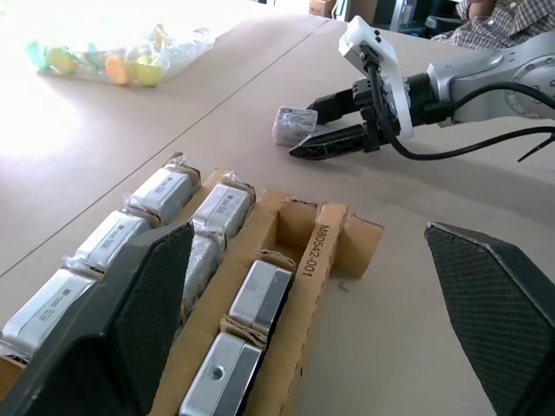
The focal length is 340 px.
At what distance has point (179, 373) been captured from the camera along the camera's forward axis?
0.160 meters

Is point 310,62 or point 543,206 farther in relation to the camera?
point 310,62

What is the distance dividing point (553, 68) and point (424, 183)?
0.126m

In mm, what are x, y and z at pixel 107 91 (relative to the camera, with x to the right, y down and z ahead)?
(-202, -144, 406)

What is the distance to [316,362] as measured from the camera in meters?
0.198

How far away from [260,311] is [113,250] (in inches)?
3.50

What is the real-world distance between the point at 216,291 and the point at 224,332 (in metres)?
0.031

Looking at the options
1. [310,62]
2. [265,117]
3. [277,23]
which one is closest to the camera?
[265,117]

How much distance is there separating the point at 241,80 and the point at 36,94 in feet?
0.784

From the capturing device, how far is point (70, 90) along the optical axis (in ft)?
1.311

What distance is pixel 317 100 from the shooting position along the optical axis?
360 millimetres

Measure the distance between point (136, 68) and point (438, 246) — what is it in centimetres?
39.1

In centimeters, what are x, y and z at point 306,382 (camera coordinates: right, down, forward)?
(1.6, 9.6, 18.9)

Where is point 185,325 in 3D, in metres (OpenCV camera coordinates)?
(-0.048, 0.060, 0.177)

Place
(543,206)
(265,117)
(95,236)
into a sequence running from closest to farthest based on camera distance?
(95,236)
(543,206)
(265,117)

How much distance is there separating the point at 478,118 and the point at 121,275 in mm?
313

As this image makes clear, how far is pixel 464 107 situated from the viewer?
0.284 meters

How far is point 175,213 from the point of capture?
0.230 metres

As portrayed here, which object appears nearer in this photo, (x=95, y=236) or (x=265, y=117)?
(x=95, y=236)

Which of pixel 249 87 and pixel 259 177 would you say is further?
pixel 249 87

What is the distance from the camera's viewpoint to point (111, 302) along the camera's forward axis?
0.198ft

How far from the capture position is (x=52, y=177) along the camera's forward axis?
0.951ft

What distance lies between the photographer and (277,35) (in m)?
0.562
